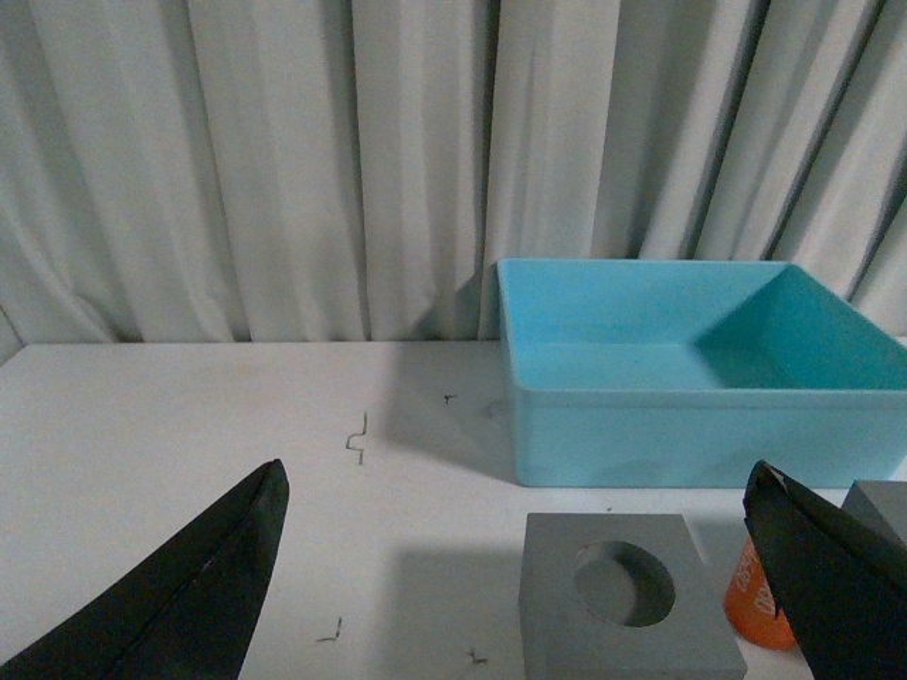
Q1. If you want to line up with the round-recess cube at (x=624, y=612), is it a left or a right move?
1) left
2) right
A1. 2

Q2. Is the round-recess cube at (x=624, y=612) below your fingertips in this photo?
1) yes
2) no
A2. 1

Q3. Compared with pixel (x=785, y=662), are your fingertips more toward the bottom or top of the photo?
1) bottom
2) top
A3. 2

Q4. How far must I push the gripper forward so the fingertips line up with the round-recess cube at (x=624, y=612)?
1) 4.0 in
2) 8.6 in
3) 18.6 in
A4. 1

